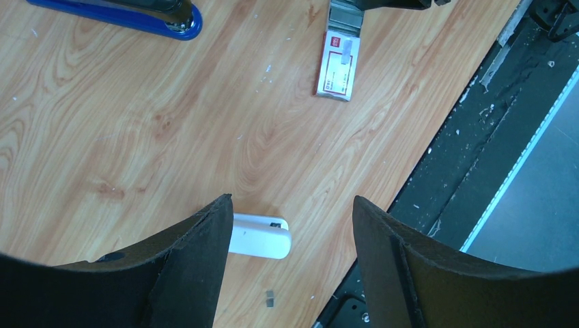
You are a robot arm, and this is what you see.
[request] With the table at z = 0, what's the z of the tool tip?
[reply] The drop is 184 millimeters.
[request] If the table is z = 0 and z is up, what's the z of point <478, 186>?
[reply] It's 0 millimeters up.
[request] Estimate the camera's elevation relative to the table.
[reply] The camera is at 327 millimeters.
